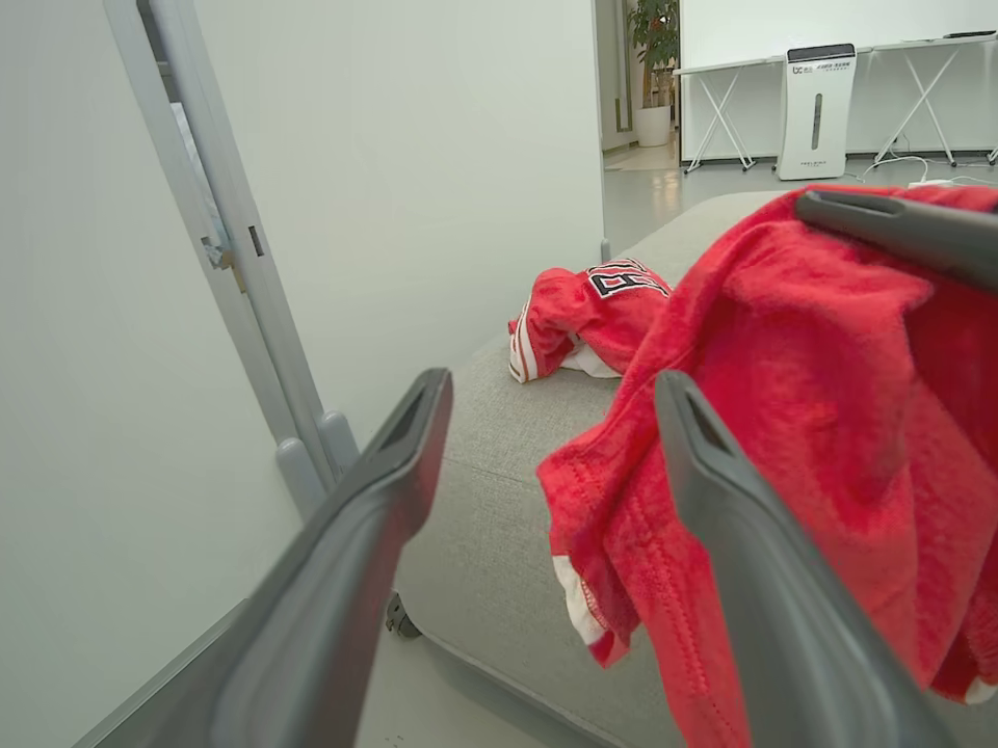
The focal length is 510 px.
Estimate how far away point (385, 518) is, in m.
0.073
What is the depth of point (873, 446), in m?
0.131
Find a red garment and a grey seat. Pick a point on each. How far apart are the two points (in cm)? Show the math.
Red garment: pixel (592, 308), depth: about 41.2 cm
Grey seat: pixel (476, 583), depth: about 41.3 cm
Gap across the image: about 24.3 cm
Depth gap = 41.3 - 41.2 = 0.1 cm
Straight-line distance = sqrt(gap across the image^2 + depth gap^2) = sqrt(24.3^2 + 0.1^2) = 24.3 cm
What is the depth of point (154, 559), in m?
0.524
